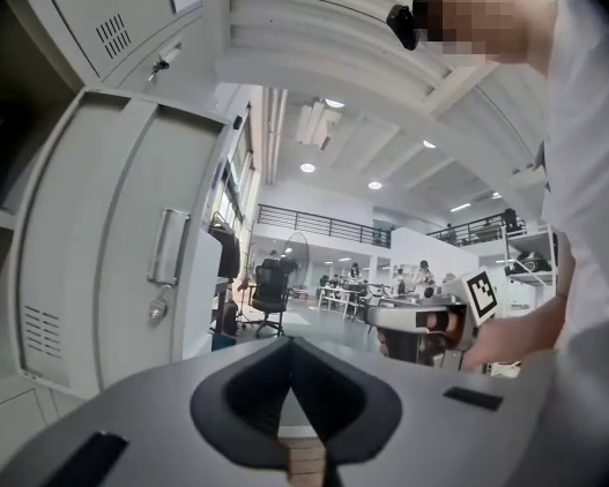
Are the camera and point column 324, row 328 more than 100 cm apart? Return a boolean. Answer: True
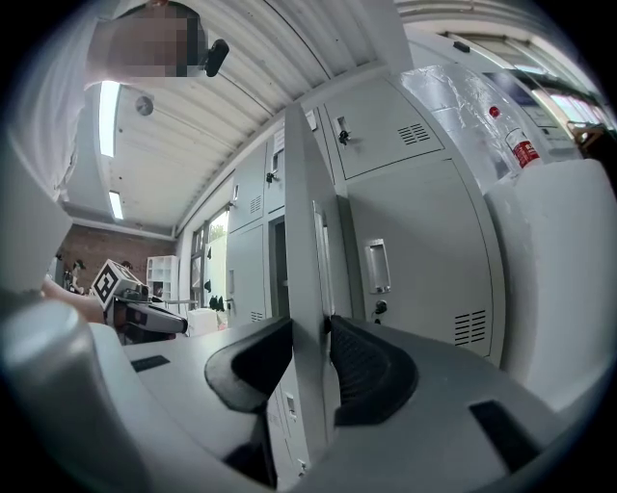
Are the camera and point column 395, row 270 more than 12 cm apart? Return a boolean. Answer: True
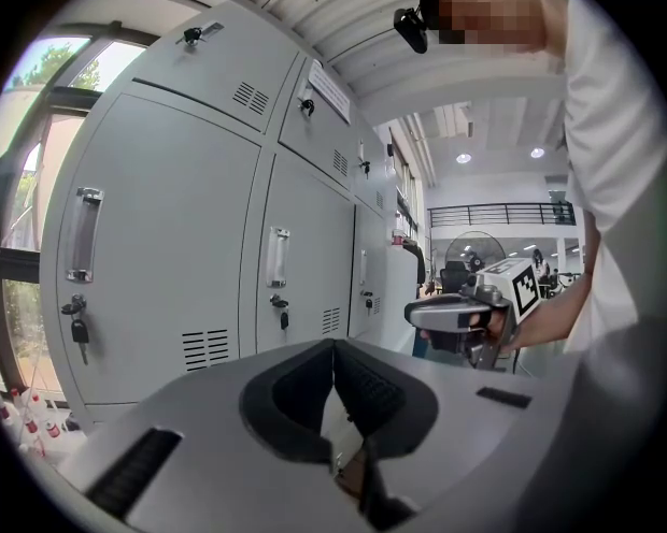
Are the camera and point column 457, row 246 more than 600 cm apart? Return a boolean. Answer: False
